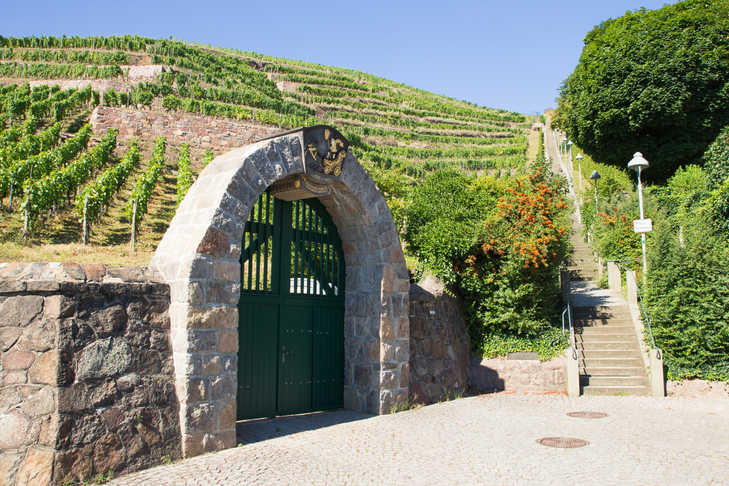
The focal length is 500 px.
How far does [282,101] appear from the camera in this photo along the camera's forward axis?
50.3m

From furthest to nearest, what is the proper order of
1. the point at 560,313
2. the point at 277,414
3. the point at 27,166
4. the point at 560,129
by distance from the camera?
the point at 560,129 → the point at 27,166 → the point at 560,313 → the point at 277,414

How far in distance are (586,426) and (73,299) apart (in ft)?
22.2

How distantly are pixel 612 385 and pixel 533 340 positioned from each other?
67.6 inches

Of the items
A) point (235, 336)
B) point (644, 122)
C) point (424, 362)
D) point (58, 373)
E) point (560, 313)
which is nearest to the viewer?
point (58, 373)

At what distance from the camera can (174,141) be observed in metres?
29.5

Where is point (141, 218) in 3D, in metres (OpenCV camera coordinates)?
(-7.49, -0.82, 16.75)

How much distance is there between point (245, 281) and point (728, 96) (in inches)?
789

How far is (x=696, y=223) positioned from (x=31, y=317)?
37.9 feet

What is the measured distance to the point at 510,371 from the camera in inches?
408

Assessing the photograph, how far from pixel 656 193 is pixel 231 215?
65.1 feet

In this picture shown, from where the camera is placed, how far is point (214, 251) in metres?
5.59

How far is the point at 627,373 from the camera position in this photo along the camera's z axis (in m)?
10.2

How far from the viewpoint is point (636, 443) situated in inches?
245

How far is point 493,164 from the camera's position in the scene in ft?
154

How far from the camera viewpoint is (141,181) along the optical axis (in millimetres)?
15883

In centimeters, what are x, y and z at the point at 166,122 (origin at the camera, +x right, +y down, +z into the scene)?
(-1179, -718, 2977)

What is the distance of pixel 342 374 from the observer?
318 inches

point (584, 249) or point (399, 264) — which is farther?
point (584, 249)

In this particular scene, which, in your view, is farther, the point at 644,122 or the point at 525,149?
the point at 525,149

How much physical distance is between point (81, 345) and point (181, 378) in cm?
103

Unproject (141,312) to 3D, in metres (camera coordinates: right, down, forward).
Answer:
(-2.33, 0.72, 5.21)
